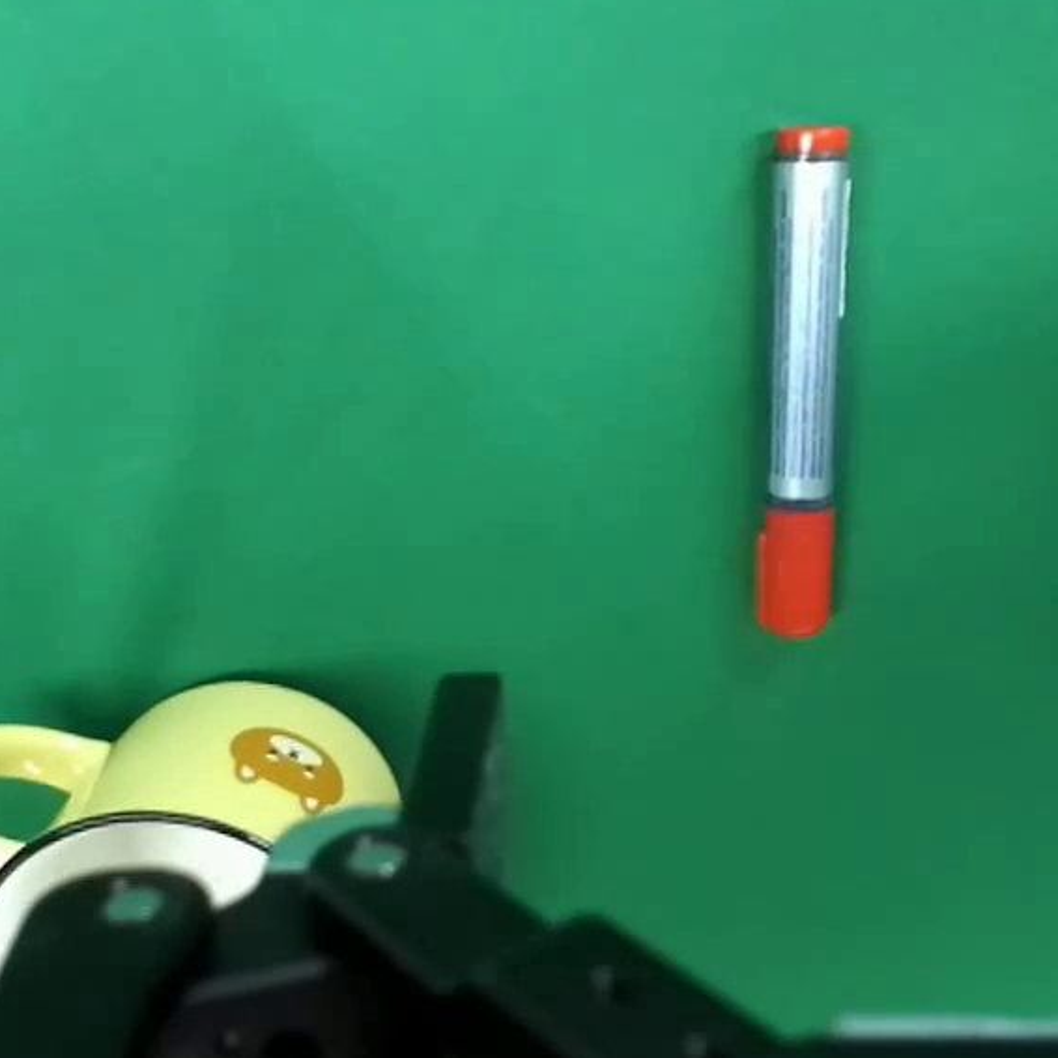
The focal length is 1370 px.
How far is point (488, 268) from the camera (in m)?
0.343
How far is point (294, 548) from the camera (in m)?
0.369
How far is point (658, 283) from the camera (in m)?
0.344
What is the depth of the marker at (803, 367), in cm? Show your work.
Actual size ≈ 12.7 cm
Edges: (793, 638), (813, 128)
Apparent size = √((813 − 793)² + (638 − 128)²) = 510 px
Depth = focal length × actual size / apparent size = 1370 × 12.7 / 510 = 34.1 cm
